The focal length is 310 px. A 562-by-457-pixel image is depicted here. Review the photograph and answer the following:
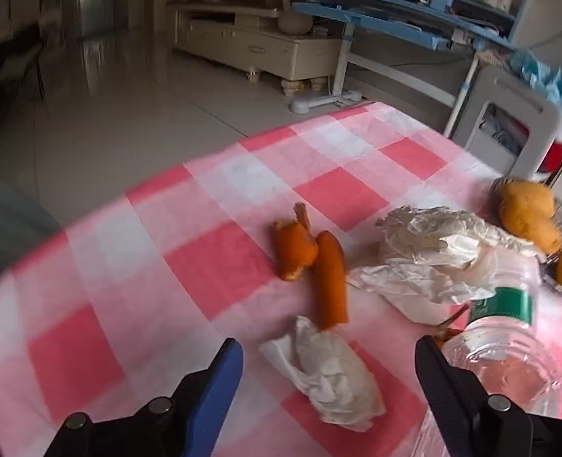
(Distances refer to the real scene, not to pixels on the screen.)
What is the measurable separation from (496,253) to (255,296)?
5.16 inches

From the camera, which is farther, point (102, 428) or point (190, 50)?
point (190, 50)

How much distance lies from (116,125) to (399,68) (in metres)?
1.313

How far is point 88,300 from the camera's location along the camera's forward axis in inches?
6.23

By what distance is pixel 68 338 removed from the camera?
0.140 meters

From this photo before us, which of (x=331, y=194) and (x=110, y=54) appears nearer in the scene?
(x=331, y=194)

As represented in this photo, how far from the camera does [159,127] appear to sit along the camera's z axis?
120.1 centimetres

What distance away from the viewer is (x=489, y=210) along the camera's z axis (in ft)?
0.787

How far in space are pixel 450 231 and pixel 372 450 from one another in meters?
0.114

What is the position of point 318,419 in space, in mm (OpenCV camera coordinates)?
(15, 87, 124)

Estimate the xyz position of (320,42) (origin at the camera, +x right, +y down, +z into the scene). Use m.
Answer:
(0.144, -0.857, 1.235)

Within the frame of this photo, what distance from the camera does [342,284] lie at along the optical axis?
160 millimetres

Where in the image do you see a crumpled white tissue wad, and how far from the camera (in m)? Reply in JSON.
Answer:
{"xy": [328, 376], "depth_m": 0.120}

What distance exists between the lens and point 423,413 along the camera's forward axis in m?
0.124

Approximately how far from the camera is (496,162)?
34.42 inches

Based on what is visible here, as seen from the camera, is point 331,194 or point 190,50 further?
point 190,50

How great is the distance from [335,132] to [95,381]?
11.29 inches

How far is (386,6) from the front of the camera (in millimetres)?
800
